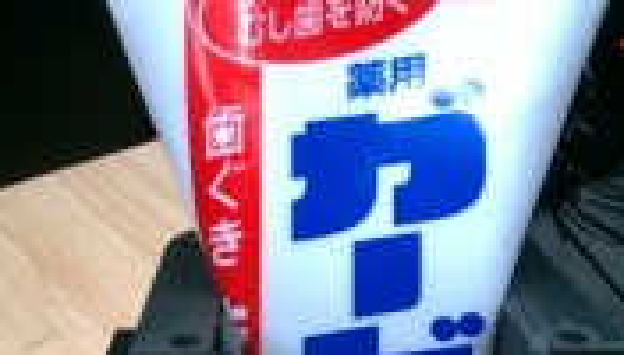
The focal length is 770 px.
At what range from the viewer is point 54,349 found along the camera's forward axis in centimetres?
38.6

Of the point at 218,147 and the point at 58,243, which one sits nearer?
the point at 218,147

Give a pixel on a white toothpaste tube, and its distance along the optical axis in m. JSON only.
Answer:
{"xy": [366, 157], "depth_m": 0.076}

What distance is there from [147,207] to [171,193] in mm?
25

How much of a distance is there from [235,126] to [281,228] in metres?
0.011

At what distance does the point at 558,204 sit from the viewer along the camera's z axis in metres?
1.935

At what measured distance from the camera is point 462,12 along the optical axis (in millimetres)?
73

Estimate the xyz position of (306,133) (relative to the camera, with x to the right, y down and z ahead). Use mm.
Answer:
(-1, -4, 74)

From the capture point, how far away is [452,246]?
0.261 feet

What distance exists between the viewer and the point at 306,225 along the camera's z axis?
7.7 centimetres

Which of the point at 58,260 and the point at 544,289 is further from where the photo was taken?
the point at 58,260

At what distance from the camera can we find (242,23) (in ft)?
0.231

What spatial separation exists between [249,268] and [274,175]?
10mm

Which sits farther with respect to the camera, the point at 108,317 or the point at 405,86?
the point at 108,317

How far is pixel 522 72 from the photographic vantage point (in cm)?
7.6

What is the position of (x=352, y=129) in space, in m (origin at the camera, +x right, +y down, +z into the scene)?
(0.004, -0.005, 0.075)

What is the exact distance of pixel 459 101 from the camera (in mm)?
75
